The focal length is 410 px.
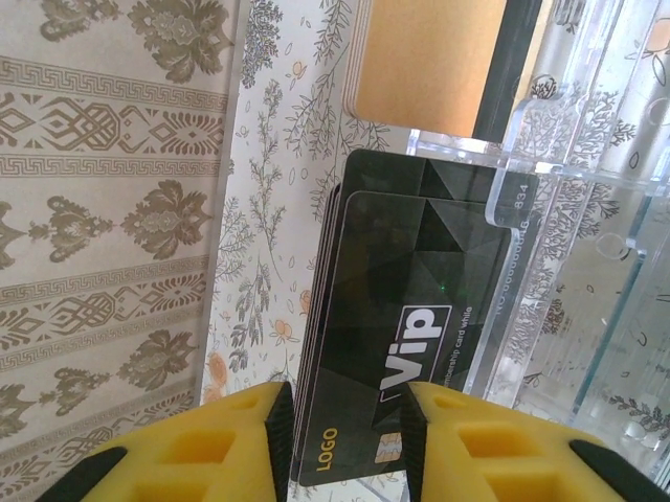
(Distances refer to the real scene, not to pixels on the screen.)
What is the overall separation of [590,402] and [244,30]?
302 mm

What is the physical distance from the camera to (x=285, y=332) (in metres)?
0.289

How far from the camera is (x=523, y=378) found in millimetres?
183

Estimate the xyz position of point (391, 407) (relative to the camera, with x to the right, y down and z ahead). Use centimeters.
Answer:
(1.5, 4.3, 11.3)

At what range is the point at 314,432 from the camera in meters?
0.109

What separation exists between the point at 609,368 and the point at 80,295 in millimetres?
334

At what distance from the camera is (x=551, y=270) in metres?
0.169

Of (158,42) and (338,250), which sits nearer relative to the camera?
(338,250)

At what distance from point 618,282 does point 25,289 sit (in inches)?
13.42

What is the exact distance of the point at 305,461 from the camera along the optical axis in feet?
0.369

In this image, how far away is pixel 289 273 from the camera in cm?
27.8

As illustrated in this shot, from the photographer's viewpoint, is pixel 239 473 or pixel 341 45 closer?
pixel 239 473

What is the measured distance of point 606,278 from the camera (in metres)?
0.157

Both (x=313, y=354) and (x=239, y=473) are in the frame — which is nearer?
(x=239, y=473)

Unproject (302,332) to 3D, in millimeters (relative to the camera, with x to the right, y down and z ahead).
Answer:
(-25, 55, 278)

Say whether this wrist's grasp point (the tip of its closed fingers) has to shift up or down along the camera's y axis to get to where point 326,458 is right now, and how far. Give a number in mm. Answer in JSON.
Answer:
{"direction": "down", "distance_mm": 24}

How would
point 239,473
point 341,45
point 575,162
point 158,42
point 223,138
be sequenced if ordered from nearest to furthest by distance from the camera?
point 239,473 < point 575,162 < point 341,45 < point 158,42 < point 223,138

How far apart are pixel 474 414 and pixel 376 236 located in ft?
0.137

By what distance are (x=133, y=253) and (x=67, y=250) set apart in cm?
4.7

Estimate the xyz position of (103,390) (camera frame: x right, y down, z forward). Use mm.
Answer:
(-205, 121, 352)

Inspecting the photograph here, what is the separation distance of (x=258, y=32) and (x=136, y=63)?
0.271 feet

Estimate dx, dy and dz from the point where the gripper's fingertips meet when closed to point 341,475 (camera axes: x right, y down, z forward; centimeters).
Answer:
(-0.1, 3.1, 2.4)

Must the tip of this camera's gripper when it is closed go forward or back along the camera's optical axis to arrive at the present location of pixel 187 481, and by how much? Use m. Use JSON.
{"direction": "back", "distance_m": 0.036}

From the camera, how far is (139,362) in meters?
0.368

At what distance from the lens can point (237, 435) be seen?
68 millimetres

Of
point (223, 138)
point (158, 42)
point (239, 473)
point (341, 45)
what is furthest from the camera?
point (223, 138)

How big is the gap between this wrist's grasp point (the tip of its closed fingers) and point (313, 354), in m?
0.014
